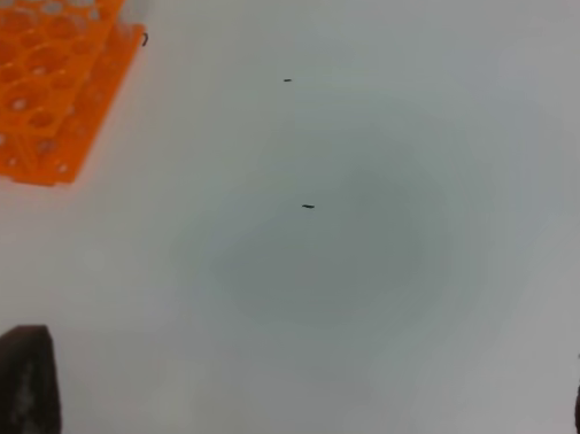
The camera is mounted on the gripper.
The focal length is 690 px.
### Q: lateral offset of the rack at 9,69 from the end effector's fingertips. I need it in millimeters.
202 left

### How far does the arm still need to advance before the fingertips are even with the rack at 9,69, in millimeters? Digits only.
389

